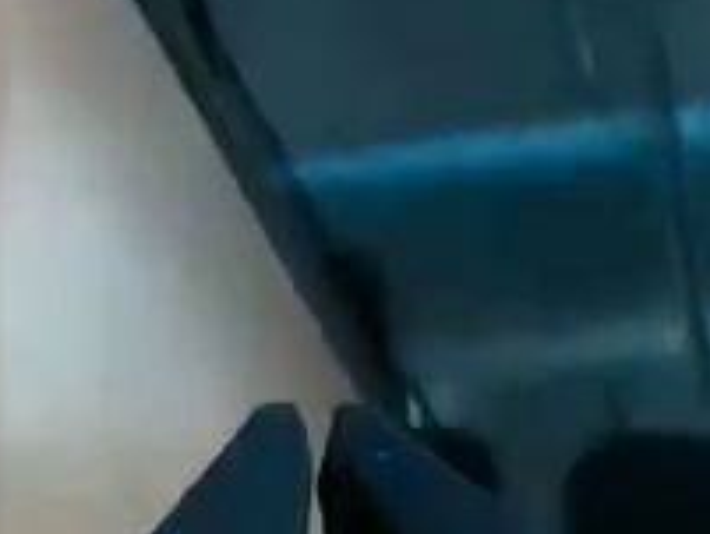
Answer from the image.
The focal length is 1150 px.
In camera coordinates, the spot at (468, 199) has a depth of thirteen centimetres.
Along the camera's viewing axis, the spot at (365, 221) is thirteen centimetres out.
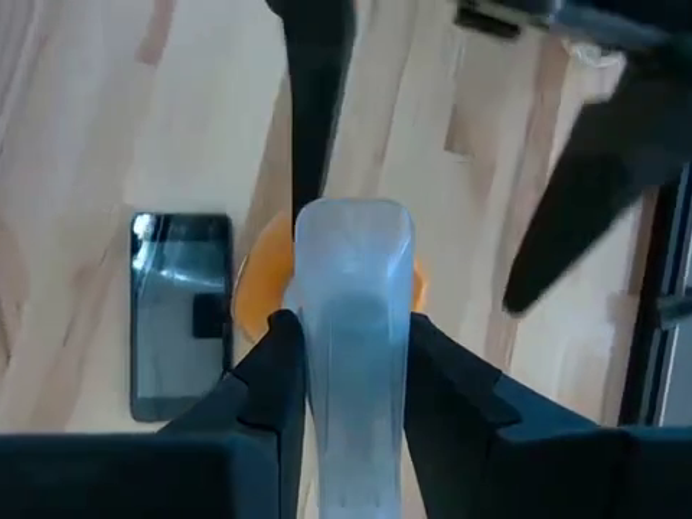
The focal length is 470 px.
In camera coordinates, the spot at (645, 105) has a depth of thirteen centimetres.
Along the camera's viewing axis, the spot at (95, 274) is thirty-four centimetres out.
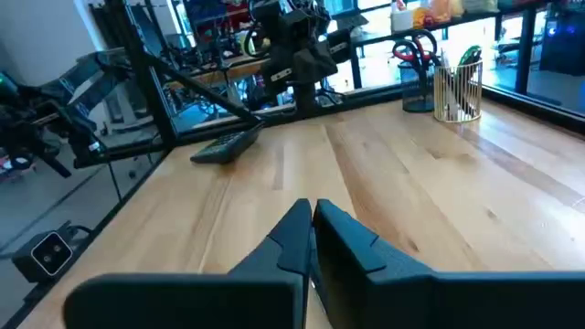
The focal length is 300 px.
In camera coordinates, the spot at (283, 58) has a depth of fifty-five centimetres.
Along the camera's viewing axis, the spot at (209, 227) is forty-two centimetres out.
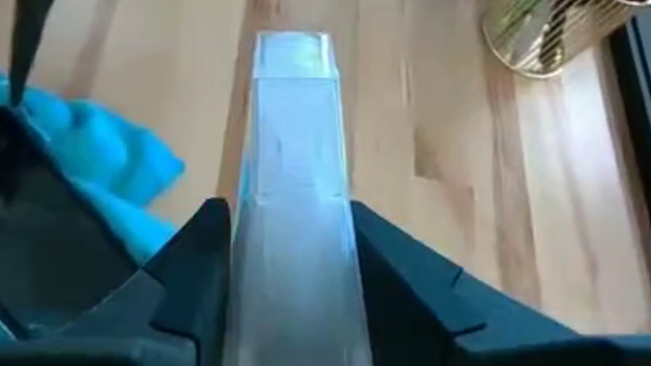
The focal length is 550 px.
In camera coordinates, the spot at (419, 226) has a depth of forty centimetres.
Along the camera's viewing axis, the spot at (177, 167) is thirty-five centimetres out.
